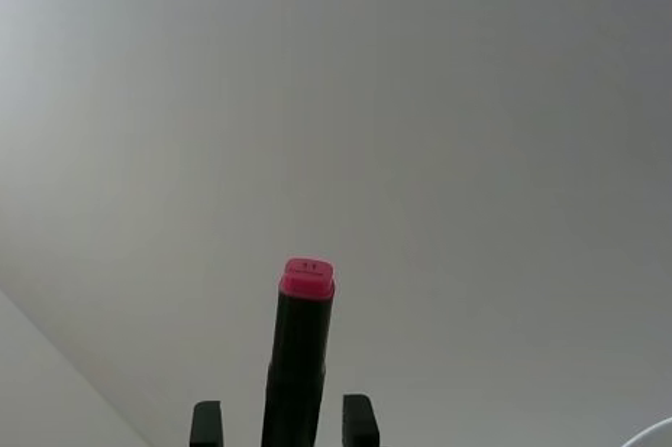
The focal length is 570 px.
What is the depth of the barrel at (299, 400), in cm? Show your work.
Actual span: about 1.6 cm
Endpoints: (265, 395), (320, 403)
Apparent span = sqrt((320 - 265)^2 + (403 - 395)^2) = 56 px
Depth = focal length * actual span / apparent span = 570 * 1.6 / 56 = 16.3 cm
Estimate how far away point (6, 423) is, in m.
0.825
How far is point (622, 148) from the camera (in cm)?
29.5
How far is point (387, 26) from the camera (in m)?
0.331
